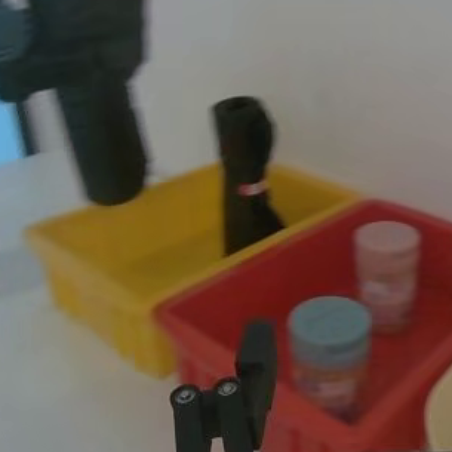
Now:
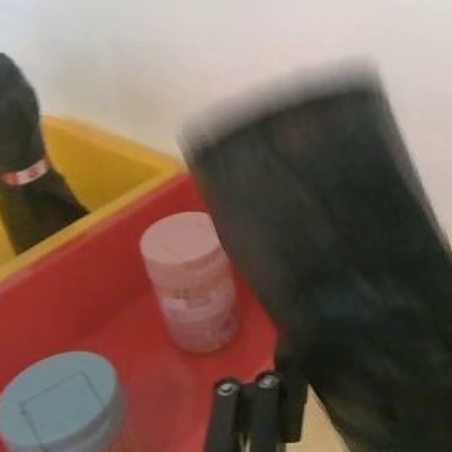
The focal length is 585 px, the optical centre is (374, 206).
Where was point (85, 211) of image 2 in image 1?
[282, 225]
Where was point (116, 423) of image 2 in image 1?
[368, 345]
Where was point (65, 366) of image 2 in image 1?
[330, 303]
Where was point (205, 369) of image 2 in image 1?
[389, 346]
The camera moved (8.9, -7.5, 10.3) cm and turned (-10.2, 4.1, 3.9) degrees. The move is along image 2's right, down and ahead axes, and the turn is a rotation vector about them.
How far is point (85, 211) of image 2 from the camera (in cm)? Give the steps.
In image 1: (282, 225)
Lens distortion: small
With the camera's turn undone = (282, 225) rotated by (10.2, -4.1, -3.9) degrees = (235, 128)
Parallax in x = 235 - 85 = 150 px
Pixels from centre = 235 - 374 = -139 px
Depth = (focal length * move right - pixels from centre * move ahead) / parallax = (585 * 8.9 - (-139) * 10.3) / 150 = (5206.5 - (-1431.7)) / 150 = 6638.2 / 150 = 44.3 cm
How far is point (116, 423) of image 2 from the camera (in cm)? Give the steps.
In image 1: (368, 345)
Lens distortion: small
With the camera's turn undone = (368, 345) rotated by (10.2, -4.1, -3.9) degrees = (332, 240)
Parallax in x = 332 - 116 = 216 px
Pixels from centre = 332 - 374 = -42 px
Depth = (focal length * move right - pixels from centre * move ahead) / parallax = (585 * 8.9 - (-42) * 10.3) / 216 = (5206.5 - (-432.6)) / 216 = 5639.1 / 216 = 26.1 cm
